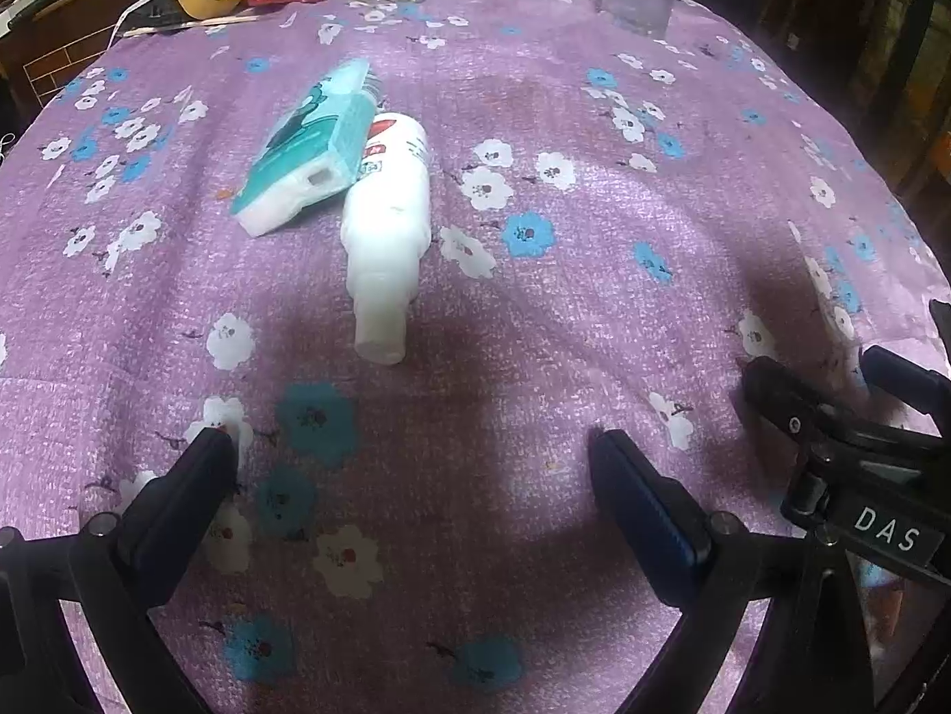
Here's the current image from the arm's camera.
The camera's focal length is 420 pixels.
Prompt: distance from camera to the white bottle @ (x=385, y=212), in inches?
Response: 5.1 inches

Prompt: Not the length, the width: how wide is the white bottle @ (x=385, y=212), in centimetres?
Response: 2.9 centimetres

